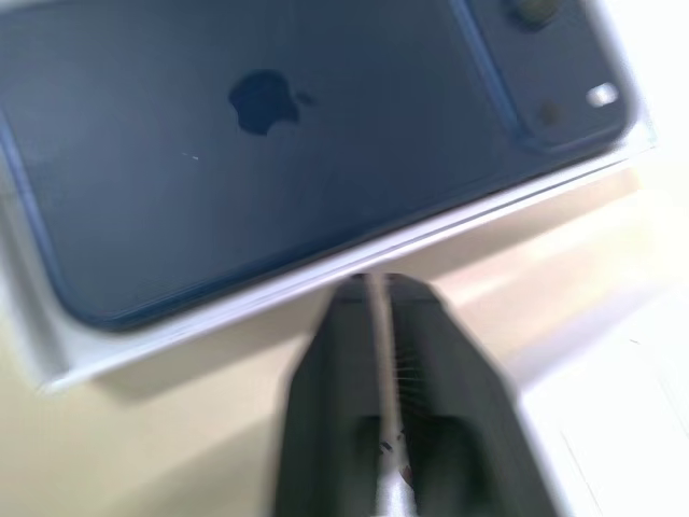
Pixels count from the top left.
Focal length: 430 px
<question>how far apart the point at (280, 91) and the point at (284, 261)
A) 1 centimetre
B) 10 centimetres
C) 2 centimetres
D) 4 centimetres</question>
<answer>D)</answer>
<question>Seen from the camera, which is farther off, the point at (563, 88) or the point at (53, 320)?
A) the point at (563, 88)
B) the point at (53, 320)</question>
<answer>A)</answer>
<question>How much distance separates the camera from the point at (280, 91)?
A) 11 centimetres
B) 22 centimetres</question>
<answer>A)</answer>
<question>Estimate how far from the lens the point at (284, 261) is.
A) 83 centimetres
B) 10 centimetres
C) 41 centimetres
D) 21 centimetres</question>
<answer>B)</answer>
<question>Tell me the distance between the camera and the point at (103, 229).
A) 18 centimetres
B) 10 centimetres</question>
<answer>B)</answer>
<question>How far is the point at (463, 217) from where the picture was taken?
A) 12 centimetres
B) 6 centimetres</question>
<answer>A)</answer>
